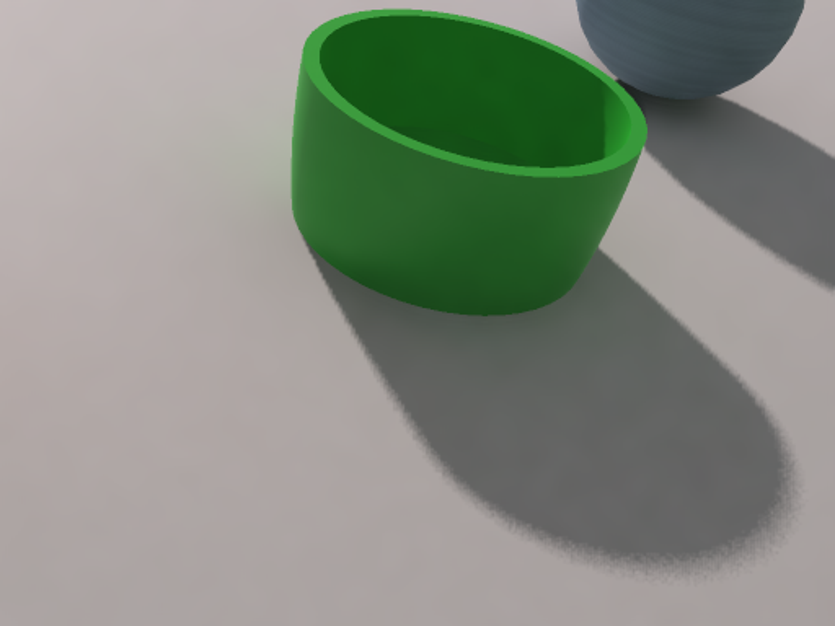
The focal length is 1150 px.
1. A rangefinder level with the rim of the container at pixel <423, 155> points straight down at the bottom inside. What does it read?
28 mm
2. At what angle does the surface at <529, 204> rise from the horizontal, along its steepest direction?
88°
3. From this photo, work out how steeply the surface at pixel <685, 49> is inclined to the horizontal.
76°
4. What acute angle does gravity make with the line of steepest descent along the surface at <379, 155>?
1°
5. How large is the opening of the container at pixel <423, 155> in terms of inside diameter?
68 mm
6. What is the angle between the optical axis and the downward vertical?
55°
